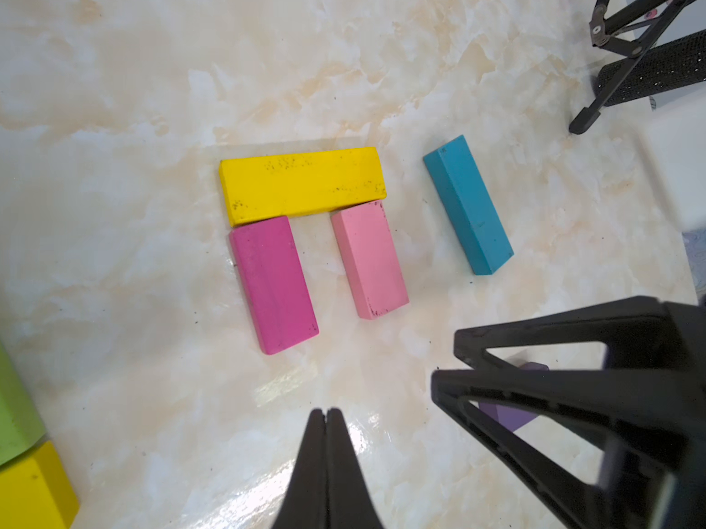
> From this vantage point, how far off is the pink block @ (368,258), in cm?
17.2
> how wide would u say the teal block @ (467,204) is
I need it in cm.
3.1
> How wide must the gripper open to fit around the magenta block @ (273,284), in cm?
3.0
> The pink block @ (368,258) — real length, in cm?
5.9
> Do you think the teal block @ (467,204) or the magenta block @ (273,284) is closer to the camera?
magenta block
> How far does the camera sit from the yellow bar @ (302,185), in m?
0.159
